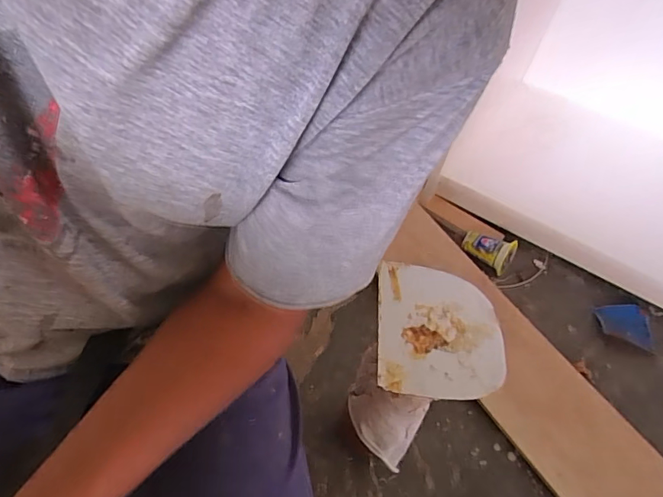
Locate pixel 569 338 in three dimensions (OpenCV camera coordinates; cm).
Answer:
(43.2, 16.5, 86.1)

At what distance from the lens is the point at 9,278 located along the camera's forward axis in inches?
10.61

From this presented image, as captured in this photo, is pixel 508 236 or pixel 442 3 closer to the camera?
pixel 442 3

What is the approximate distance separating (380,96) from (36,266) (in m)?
0.235

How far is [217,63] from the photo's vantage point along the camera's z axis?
0.189m

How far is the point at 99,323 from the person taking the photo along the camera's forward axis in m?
0.314

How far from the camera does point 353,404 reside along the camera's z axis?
0.522 meters

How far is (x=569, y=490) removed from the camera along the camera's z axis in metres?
0.670

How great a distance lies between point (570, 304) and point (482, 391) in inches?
23.76

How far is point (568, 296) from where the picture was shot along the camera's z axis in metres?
0.927

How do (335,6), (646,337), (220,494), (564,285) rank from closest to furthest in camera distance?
1. (335,6)
2. (220,494)
3. (646,337)
4. (564,285)

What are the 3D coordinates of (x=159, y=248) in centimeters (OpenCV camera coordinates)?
(-12.4, 0.0, 31.4)

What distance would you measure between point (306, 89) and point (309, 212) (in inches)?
2.75

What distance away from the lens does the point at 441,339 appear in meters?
0.435

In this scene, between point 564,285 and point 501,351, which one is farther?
point 564,285

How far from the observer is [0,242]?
0.841 feet

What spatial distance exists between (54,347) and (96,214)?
157mm

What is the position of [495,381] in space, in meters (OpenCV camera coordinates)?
(0.145, 0.119, 0.413)

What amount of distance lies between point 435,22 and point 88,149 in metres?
0.164

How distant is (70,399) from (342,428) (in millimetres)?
413

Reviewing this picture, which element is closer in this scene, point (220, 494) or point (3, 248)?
point (3, 248)

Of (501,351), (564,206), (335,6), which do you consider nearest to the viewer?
(335,6)

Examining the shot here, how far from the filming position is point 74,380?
361mm
